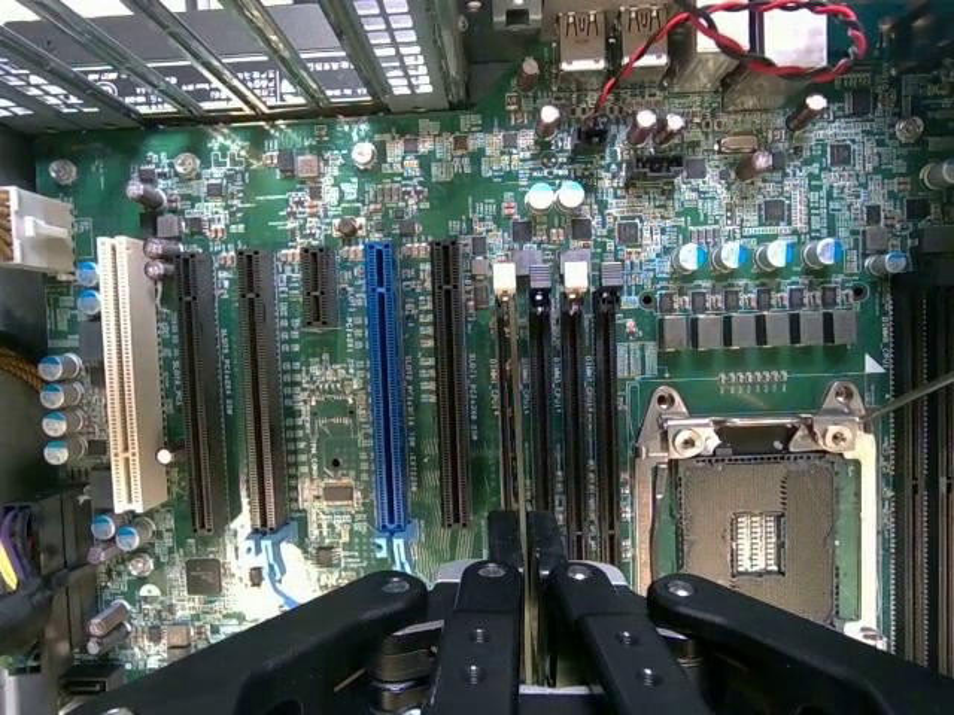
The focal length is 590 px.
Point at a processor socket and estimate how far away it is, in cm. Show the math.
Pixel: (753, 514)
Opposite edges: (635, 518), (878, 511)
Size in pixels = sqrt((878 - 635)**2 + (518 - 511)**2) = 243 px
True size ~ 7.8 cm
Depth = focal length * true size / size in pixels = 590 * 7.8 / 243 = 18.9 cm
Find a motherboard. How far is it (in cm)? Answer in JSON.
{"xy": [345, 449], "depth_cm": 19.5}
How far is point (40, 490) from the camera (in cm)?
19.5
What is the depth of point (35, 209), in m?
0.18
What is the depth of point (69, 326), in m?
0.20
